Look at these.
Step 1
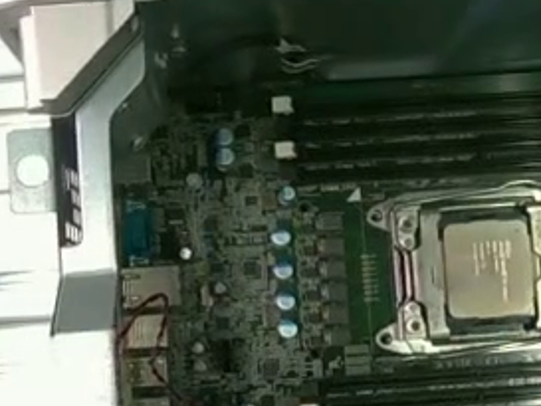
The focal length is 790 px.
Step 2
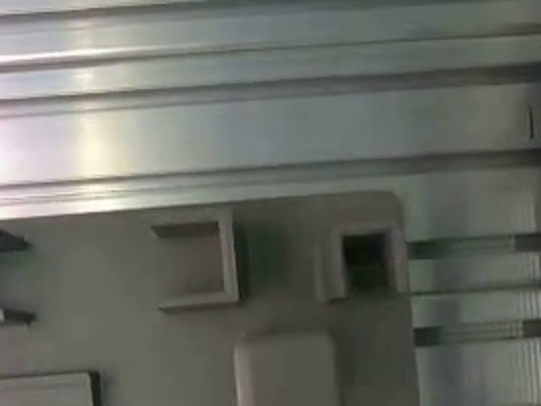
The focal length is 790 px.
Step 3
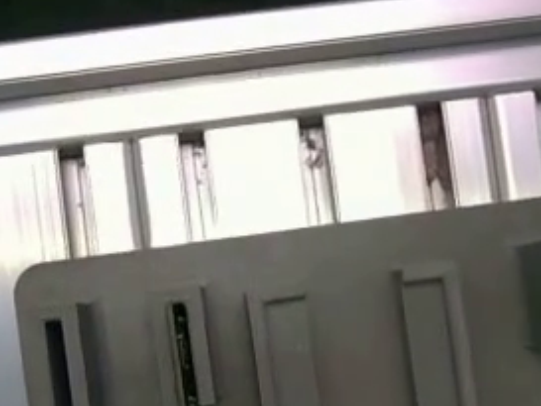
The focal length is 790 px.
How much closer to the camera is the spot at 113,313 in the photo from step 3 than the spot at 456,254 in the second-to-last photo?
120 mm
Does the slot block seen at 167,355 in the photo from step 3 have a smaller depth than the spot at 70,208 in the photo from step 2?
Yes
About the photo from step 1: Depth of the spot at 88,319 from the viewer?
About 203 mm
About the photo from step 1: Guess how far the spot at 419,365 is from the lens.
About 352 mm
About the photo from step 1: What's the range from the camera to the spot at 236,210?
About 360 mm
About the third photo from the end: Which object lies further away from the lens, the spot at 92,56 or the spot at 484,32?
The spot at 484,32
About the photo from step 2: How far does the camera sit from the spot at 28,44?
About 371 mm
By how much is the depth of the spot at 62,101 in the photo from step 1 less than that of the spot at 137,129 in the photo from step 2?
148 mm
